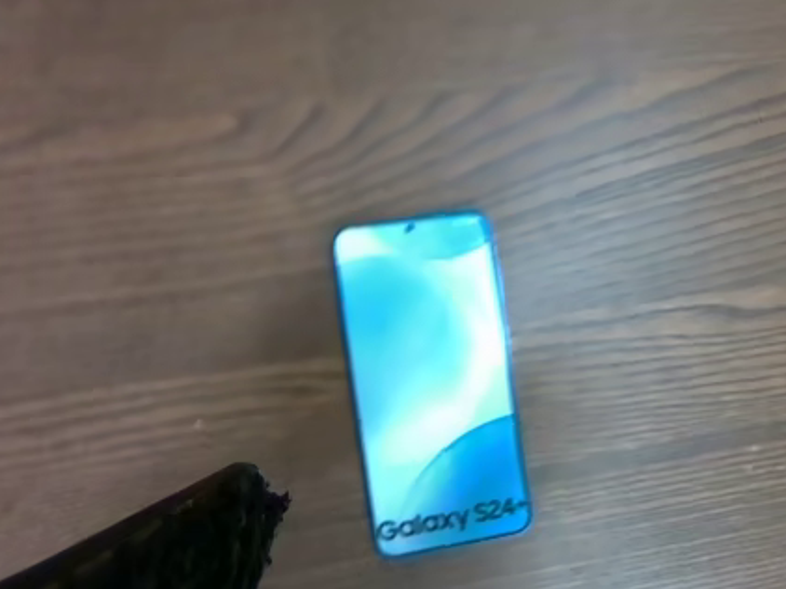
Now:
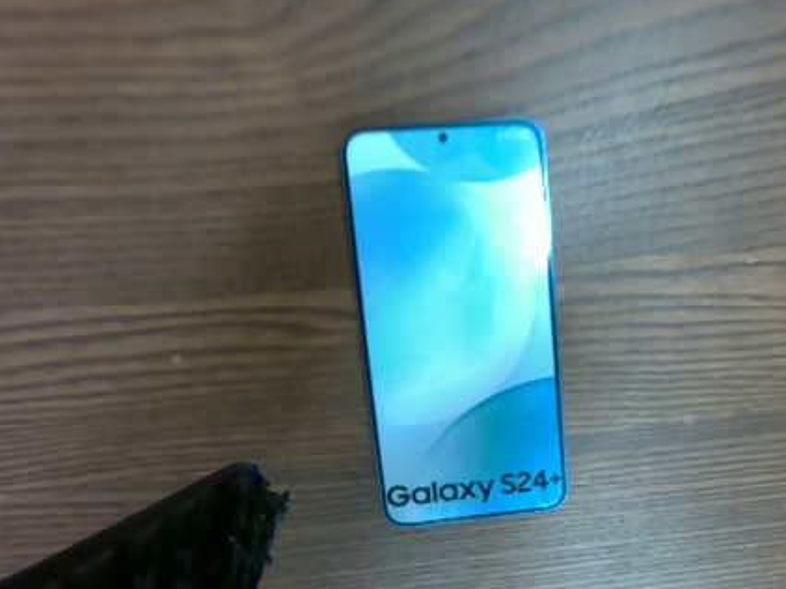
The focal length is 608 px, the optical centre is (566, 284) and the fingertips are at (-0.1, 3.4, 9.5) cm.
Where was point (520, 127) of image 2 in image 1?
[470, 215]
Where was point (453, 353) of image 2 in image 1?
[428, 401]
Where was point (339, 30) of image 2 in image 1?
[327, 155]
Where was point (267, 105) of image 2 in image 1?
[272, 214]
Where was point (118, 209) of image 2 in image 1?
[155, 304]
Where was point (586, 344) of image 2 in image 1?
[538, 387]
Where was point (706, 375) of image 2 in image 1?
[643, 406]
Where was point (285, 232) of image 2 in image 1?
[289, 311]
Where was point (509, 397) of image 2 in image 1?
[476, 435]
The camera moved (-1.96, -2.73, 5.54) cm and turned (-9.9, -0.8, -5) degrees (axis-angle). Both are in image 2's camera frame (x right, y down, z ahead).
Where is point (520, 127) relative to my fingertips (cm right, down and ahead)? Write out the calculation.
In image 1: (470, 215)
Lens distortion: small
Without the rotation = (470, 215) rotated by (9.9, 0.8, 5) degrees = (487, 98)
Shift in x = 487 − 520 = -33 px
Pixels from centre = 487 − 566 = -79 px
Depth = (focal length × move right − pixels from centre × move ahead) ÷ shift = (608 × (-1.96) − (-79) × 5.54) ÷ (-33) = (-1191.68 − (-437.66)) ÷ (-33) = -754.02 ÷ (-33) = 22.8 cm
Right of the camera = (x − centre x) × depth ÷ focal length = (520 − 566) × 22.8 ÷ 608 = -1.7 cm
Down from the camera = (y − centre y) × depth ÷ focal length = (127 − 284) × 22.8 ÷ 608 = -5.9 cm
Offset = (right, down, depth) − fingertips = (-1.7, -5.9, 22.8) − (-0.1, 3.4, 9.5) = (-1.6, -9.3, 13.3) cm
Between the fingers? no
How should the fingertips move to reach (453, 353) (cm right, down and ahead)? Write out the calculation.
In image 1: (428, 401)
Lens distortion: small
Without the rotation = (428, 401) rotated by (9.9, 0.8, 5) degrees = (434, 283)
Shift in y = 283 − 353 = -70 px
Pixels from centre = 283 − 284 = -1 px
Depth = (focal length × move down − pixels from centre × move ahead) ÷ shift = (608 × (-2.73) − (-1) × 5.54) ÷ (-70) = (-1659.84 − (-5.54)) ÷ (-70) = -1654.3 ÷ (-70) = 23.6 cm
Right of the camera = (x − centre x) × depth ÷ focal length = (453 − 566) × 23.6 ÷ 608 = -4.4 cm
Down from the camera = (y − centre y) × depth ÷ focal length = (353 − 284) × 23.6 ÷ 608 = 2.7 cm
Offset = (right, down, depth) − fingertips = (-4.4, 2.7, 23.6) − (-0.1, 3.4, 9.5) = (-4.3, -0.7, 14.1) cm
Between the fingers? no
